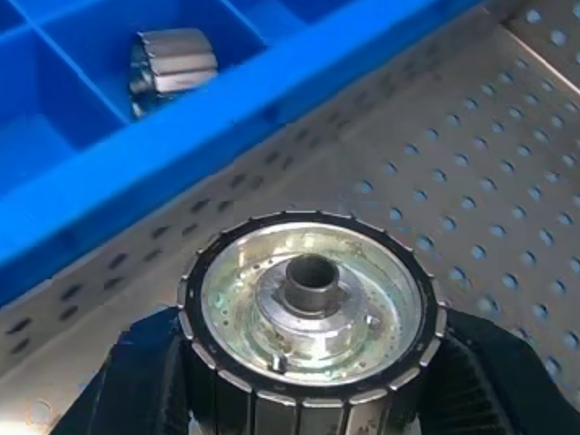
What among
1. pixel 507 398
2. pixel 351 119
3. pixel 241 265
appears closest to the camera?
pixel 507 398

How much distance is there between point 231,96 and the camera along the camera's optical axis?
18.0 cm

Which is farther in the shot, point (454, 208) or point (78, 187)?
point (454, 208)

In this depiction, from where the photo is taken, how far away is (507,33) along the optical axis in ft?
1.105

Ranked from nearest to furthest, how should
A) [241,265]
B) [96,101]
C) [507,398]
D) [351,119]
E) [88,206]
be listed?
[507,398] < [241,265] < [88,206] < [96,101] < [351,119]

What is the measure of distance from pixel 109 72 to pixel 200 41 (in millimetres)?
38

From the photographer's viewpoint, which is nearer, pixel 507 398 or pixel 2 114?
pixel 507 398

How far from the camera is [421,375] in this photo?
0.273ft

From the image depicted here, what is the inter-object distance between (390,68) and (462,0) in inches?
1.72

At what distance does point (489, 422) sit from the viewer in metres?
0.071

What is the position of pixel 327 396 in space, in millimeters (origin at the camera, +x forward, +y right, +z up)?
(78, 4, -22)

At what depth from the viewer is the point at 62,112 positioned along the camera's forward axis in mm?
205

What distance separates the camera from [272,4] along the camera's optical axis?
0.885 ft

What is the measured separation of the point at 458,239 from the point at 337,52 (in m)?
0.102

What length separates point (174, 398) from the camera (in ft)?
0.243

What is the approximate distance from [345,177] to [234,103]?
8.9 cm

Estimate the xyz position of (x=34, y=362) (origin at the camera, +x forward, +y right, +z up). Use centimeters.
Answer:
(18.0, -7.5, -4.3)

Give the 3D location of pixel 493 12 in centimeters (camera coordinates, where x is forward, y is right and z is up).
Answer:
(31.0, 9.3, 9.4)

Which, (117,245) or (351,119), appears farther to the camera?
(351,119)

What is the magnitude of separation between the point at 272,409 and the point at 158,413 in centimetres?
1.6

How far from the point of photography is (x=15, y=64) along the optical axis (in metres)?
0.193

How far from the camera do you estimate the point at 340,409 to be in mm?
77

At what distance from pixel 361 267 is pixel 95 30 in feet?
0.503
